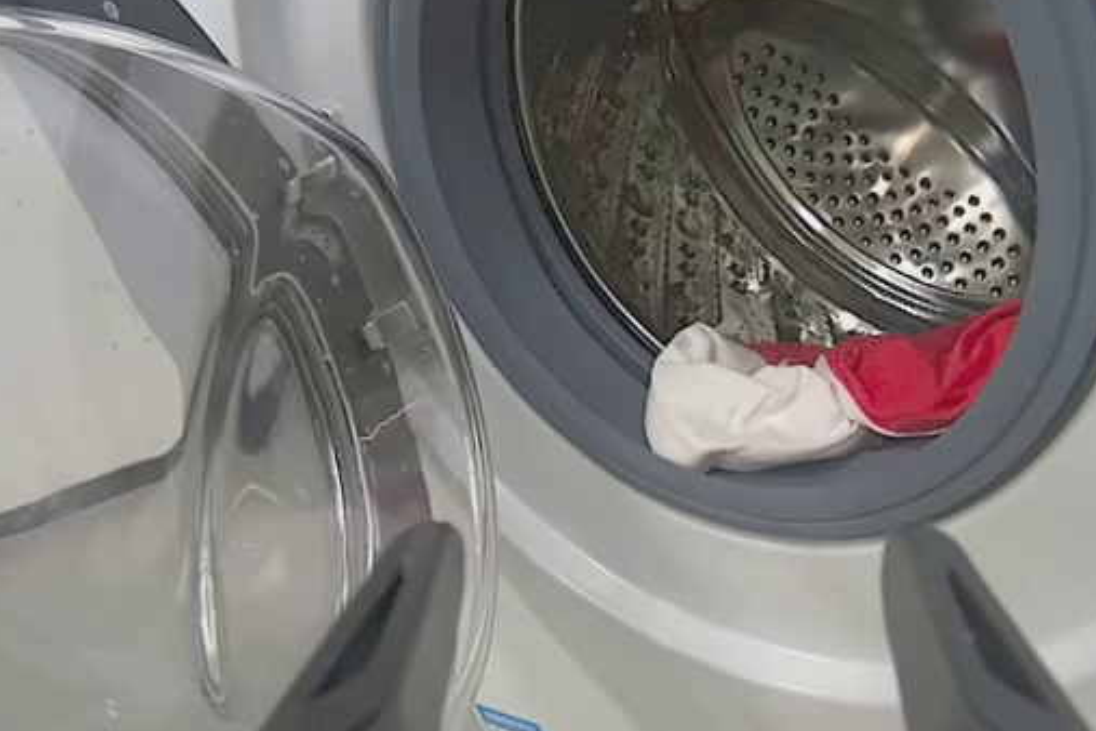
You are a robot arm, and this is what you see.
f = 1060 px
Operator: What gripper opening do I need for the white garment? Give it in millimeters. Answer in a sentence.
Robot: That'd be about 53 mm.
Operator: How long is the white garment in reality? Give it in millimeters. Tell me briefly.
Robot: 94 mm, roughly.
